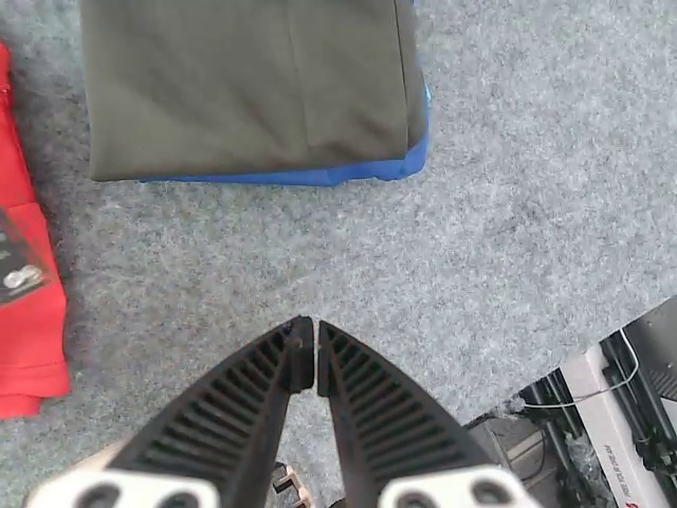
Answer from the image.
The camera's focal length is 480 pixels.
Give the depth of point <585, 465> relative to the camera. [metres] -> 1.055 m.
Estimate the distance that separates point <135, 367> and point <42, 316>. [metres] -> 0.051 m.
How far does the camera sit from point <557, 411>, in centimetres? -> 105.5 cm.
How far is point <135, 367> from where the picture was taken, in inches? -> 10.0 in.
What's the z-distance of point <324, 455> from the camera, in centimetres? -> 28.2 cm.
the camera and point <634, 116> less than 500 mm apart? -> Yep.
